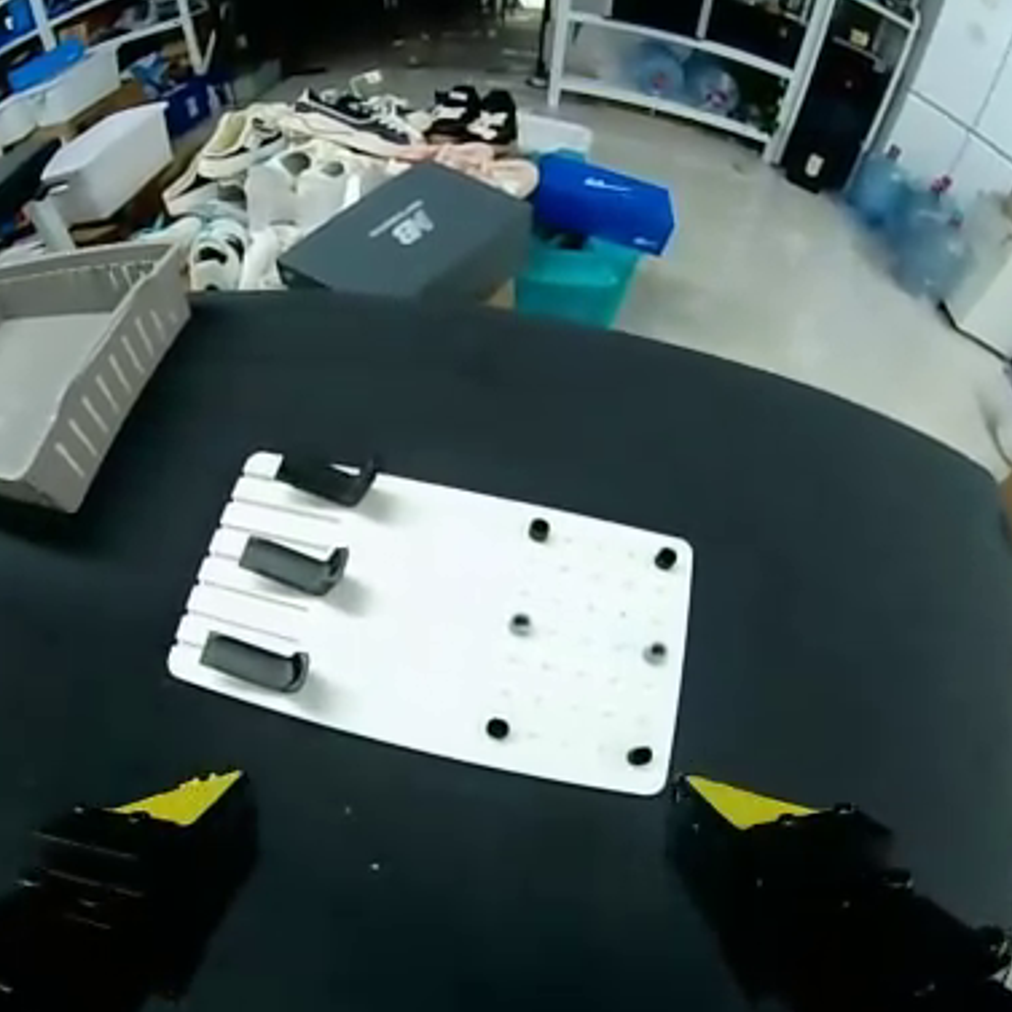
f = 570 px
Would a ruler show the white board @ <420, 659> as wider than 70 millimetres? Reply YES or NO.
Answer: YES
